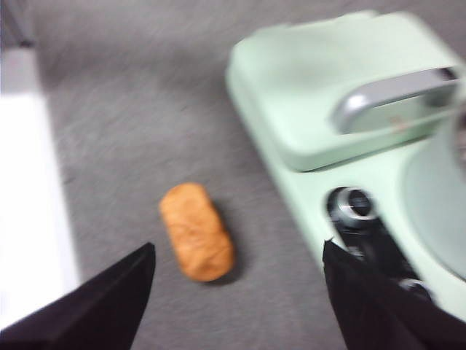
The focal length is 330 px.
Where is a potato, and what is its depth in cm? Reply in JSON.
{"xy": [197, 230], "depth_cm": 29.3}
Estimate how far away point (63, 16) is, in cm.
48.1
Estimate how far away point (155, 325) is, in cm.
29.1
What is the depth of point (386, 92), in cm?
28.6
